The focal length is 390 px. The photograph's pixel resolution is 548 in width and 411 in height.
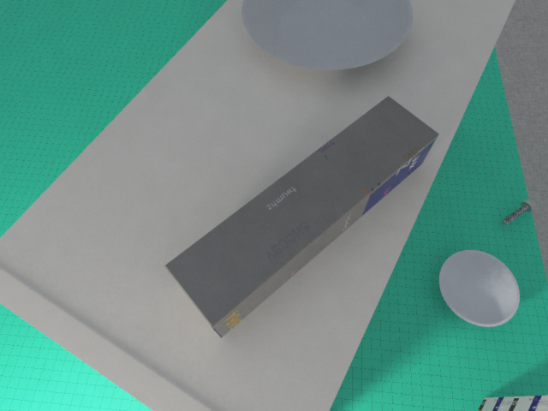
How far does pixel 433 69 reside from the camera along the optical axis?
35.5 centimetres

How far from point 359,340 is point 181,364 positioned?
11.3cm

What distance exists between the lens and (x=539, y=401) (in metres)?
0.328

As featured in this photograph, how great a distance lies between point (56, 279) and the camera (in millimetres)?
273

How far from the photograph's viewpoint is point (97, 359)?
249mm

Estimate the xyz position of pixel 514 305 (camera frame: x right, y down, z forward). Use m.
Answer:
(0.276, 0.115, 0.447)

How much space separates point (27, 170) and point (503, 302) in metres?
0.662

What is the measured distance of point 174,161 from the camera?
316mm

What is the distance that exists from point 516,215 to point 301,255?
0.405 m

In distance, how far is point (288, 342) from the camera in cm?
25.1

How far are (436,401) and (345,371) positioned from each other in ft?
0.832

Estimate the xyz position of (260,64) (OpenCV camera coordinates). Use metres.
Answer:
(-0.012, -0.130, 0.362)

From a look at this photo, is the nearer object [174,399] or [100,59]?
[174,399]

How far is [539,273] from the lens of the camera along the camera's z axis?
0.488 meters

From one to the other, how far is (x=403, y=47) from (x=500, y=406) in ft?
1.183

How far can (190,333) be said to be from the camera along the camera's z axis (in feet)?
0.835

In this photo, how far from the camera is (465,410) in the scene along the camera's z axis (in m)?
0.422

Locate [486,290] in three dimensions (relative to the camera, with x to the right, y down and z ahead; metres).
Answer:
(0.260, 0.104, 0.476)

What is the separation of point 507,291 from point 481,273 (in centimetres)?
3.4
